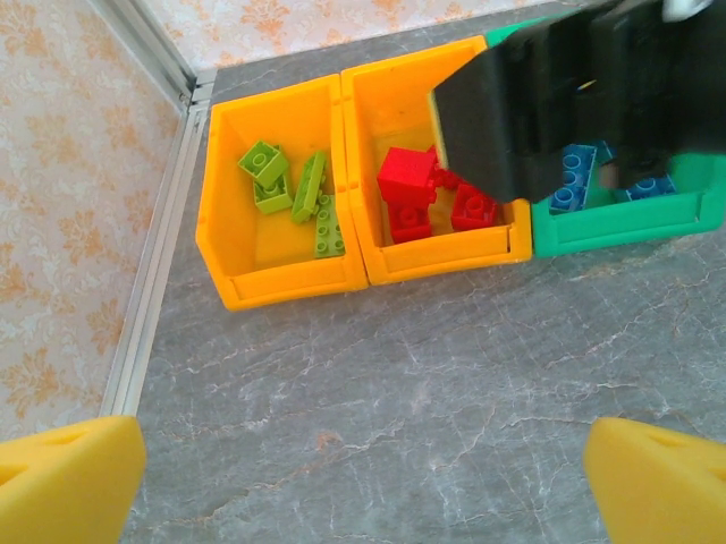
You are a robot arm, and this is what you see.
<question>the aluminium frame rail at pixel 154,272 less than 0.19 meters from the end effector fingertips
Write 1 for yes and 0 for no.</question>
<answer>0</answer>
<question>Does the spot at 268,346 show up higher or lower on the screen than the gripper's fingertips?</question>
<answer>higher</answer>
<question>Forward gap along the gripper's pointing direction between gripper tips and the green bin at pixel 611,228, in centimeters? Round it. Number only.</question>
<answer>22</answer>
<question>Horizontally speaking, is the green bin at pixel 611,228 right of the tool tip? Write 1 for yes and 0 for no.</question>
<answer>1</answer>
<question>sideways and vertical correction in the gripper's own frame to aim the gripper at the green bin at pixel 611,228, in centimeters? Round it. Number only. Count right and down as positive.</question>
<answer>[17, 3]</answer>
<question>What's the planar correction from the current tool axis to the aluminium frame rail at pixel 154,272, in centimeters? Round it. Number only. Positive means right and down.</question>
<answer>[-21, 12]</answer>
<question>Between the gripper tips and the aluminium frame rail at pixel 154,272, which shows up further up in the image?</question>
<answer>the aluminium frame rail at pixel 154,272</answer>
